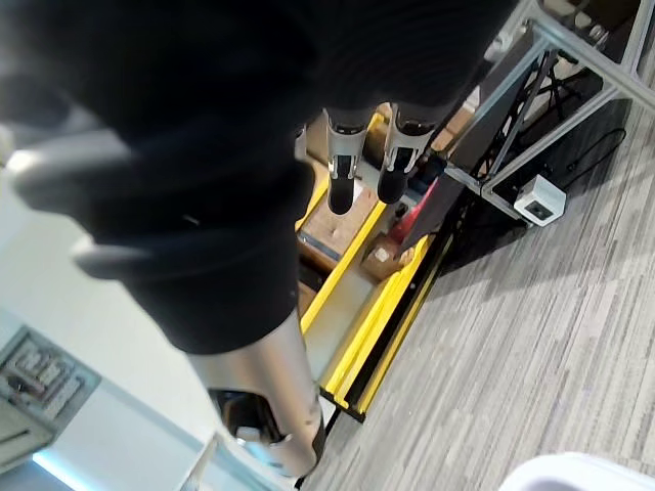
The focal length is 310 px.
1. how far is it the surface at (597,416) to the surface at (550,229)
769 mm
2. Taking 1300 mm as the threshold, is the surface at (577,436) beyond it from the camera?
No
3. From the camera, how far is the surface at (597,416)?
664 mm
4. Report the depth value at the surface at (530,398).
855 mm
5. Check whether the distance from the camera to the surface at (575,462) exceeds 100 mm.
Yes
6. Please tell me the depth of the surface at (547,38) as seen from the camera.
857 mm
